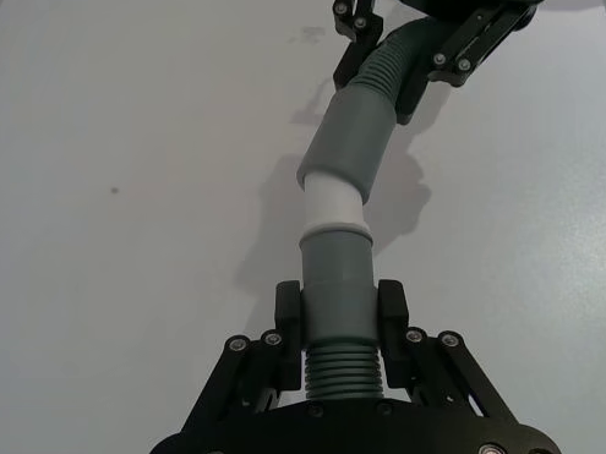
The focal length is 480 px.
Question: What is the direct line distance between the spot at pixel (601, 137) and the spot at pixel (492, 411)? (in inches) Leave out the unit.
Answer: 10.4

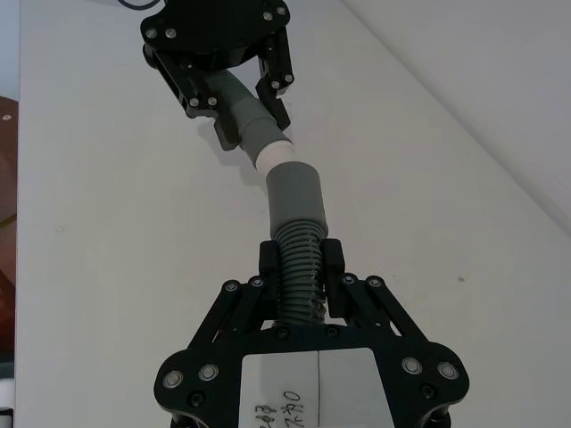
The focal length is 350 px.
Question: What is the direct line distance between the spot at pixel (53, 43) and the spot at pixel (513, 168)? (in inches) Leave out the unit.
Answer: 20.2

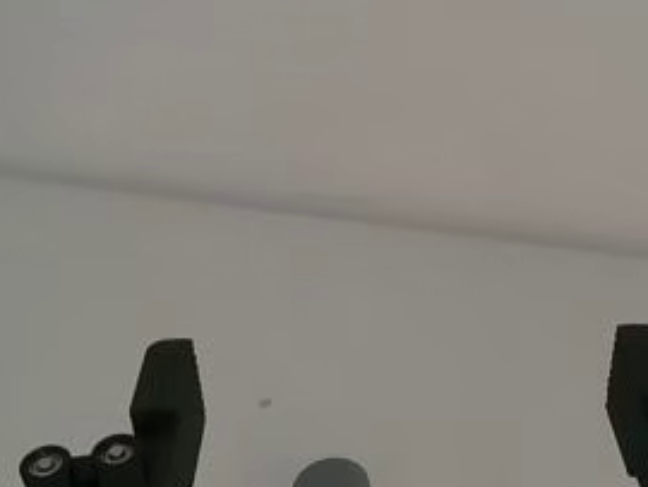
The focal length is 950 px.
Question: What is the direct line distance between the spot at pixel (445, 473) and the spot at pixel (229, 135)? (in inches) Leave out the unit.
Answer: 8.6

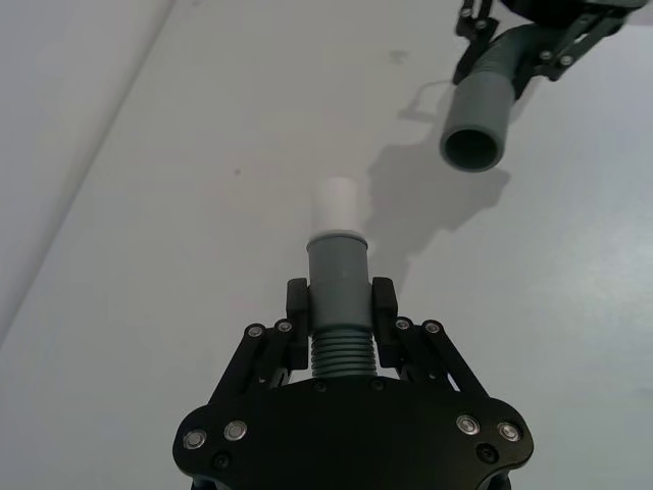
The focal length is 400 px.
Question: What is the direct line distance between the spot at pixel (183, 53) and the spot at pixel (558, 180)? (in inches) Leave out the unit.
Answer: 15.0

